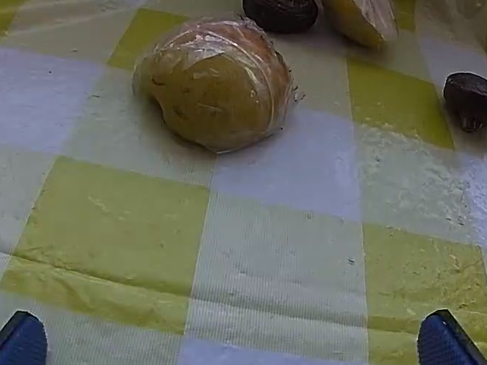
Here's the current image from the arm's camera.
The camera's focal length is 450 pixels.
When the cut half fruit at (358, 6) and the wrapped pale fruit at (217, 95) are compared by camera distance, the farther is the cut half fruit.
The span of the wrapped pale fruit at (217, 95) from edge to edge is 5.5 centimetres.
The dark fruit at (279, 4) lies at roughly 22.5 centimetres from the camera.
